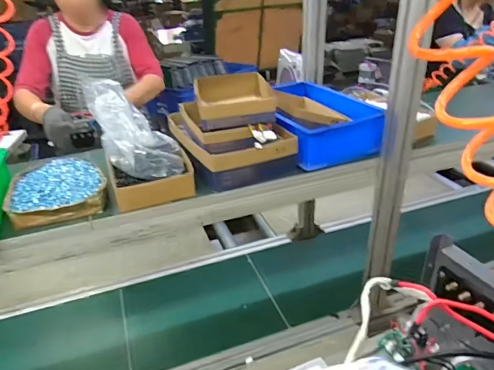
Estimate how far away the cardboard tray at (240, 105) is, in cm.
77.1
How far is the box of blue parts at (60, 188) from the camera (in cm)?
70.6
